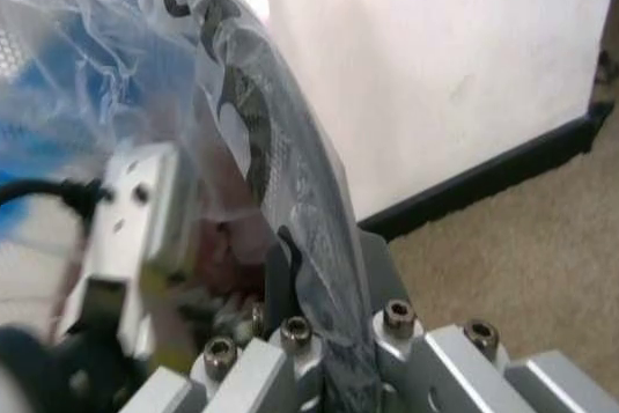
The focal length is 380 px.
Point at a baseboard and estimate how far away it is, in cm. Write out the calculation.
Location: (552, 148)
Opposite edges: (485, 162), (500, 191)
Apparent span = √((500 - 485)² + (191 - 162)²) = 33 px
Real span ≈ 4.7 cm
Depth = focal length · real span / apparent span = 380 · 4.7 / 33 = 54.1 cm
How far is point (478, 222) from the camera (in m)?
0.53
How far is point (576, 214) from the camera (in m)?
0.49
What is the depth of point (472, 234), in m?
0.53
